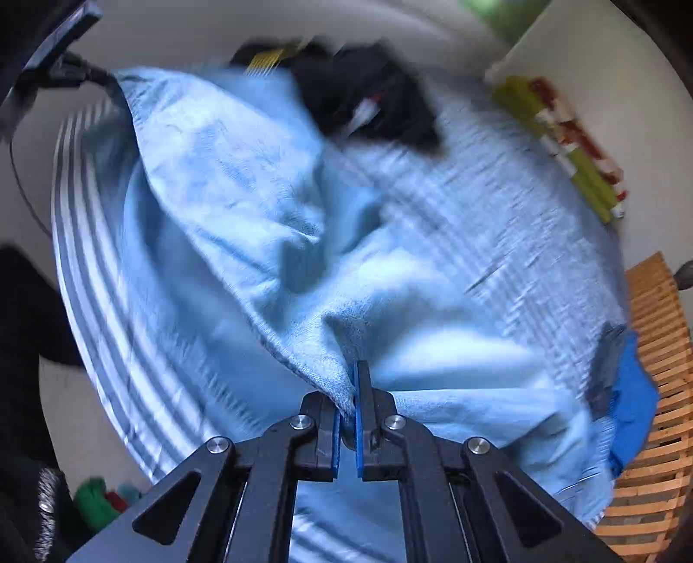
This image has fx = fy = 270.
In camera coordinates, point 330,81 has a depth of 282 millimetres.
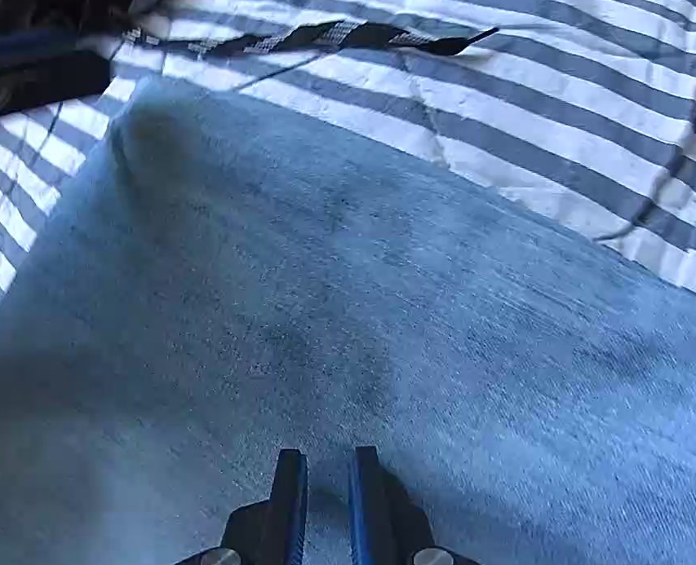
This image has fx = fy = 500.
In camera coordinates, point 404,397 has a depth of 117 millimetres.
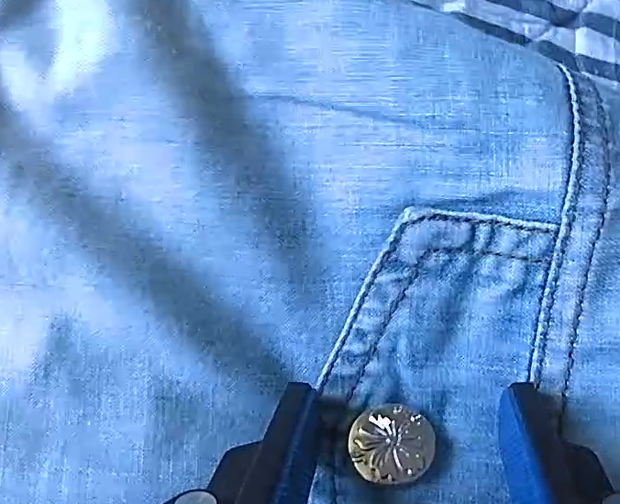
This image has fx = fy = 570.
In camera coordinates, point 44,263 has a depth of 118 millimetres.
